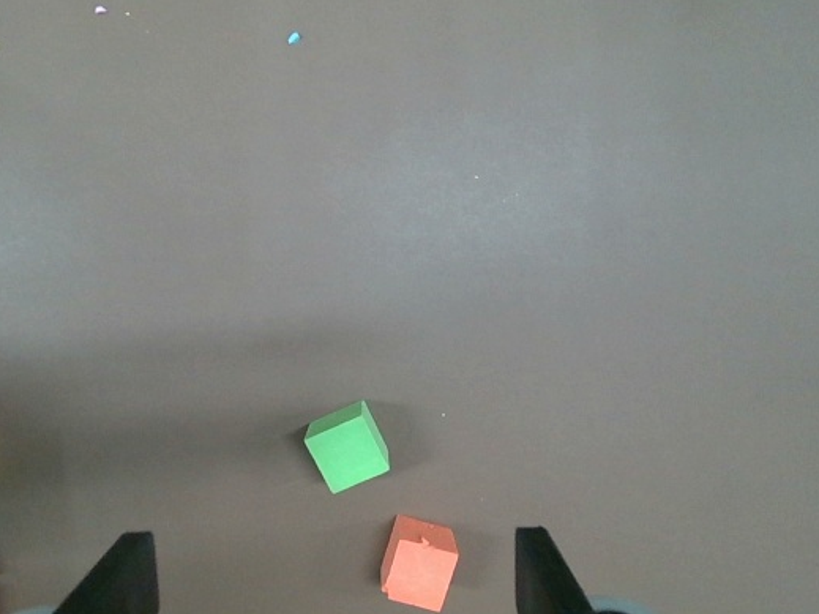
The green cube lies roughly 408 millimetres from the fingertips.
